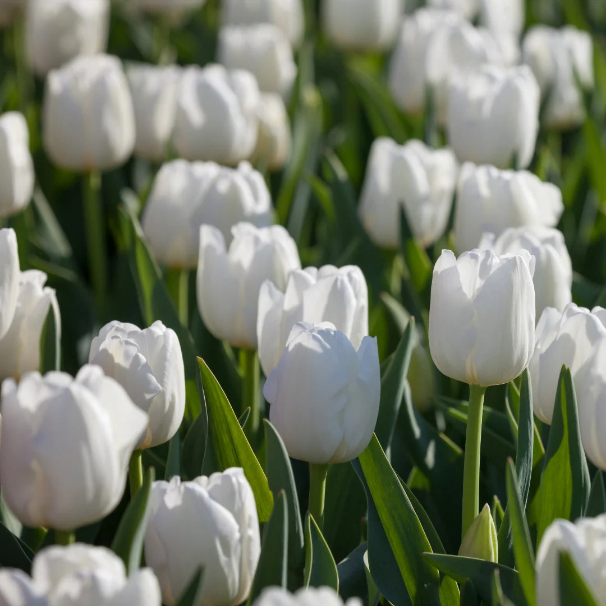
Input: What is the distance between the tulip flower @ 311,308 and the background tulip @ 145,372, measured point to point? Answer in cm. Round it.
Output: 10 cm
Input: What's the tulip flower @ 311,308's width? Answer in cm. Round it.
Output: 6 cm
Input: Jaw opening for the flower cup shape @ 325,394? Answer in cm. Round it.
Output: 5 cm
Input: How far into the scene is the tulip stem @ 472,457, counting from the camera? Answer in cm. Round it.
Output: 72 cm
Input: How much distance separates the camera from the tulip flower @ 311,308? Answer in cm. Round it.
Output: 73 cm
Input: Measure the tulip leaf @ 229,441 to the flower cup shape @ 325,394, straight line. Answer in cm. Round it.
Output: 6 cm
